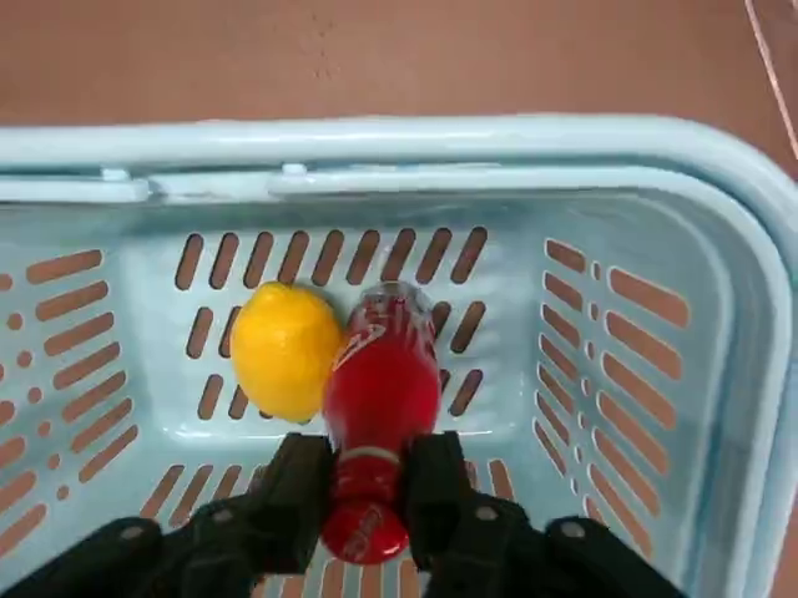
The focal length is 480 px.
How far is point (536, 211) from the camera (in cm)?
28.2
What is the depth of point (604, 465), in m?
0.22
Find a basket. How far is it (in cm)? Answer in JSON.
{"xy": [498, 136], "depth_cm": 11.0}
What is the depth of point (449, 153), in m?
0.11
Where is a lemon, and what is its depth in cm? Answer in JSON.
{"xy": [287, 351], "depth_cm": 26.0}
